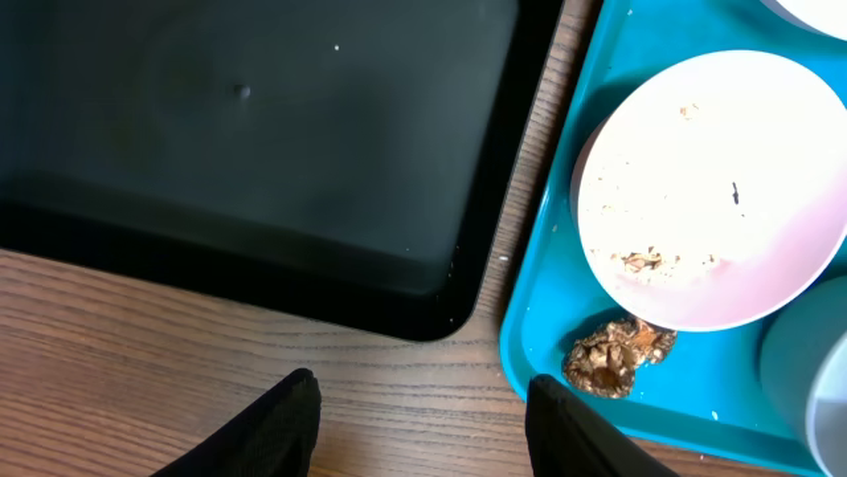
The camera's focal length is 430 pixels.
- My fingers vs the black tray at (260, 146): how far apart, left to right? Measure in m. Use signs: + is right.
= -0.084
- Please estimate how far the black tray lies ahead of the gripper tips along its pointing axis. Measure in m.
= 0.147
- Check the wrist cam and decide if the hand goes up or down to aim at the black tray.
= up
